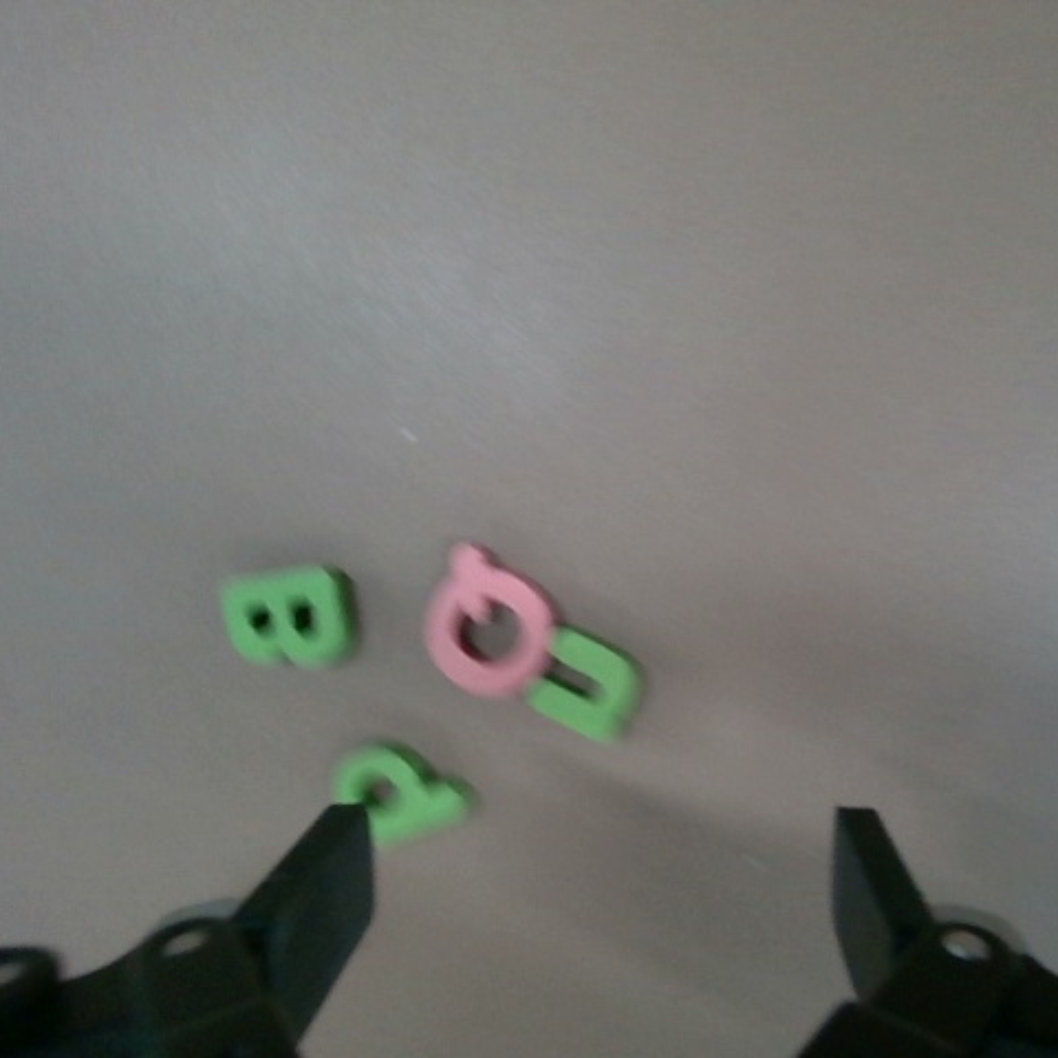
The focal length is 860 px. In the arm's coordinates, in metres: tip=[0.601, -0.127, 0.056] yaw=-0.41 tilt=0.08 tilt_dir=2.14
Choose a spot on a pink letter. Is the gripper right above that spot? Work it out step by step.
Pink letter: pixel (479, 585)
Spot straight below the gripper: (632, 760)
Gap right in the image ≈ -0.039 m
Gap up in the image ≈ 0.049 m
Image right, in the arm's axes = (cos(yaw), sin(yaw)) = (cos(-0.41), sin(-0.41)) = (0.917, -0.399)
Image up, in the arm's axes = (-sin(yaw), cos(yaw)) = (0.399, 0.917)
Move = gap right × image right + gap up × image up = -0.039 × (0.917, -0.399) + 0.049 × (0.399, 0.917) = (-0.016, 0.060) m
New position = tip + move = (0.601, -0.127) + (-0.016, 0.060) = (0.585, -0.067) m
Length of the move = √((-0.016)² + 0.060²) = 0.062 m
Lined up (within 0.02 m)? 0.062 ≥ 0.02, so no
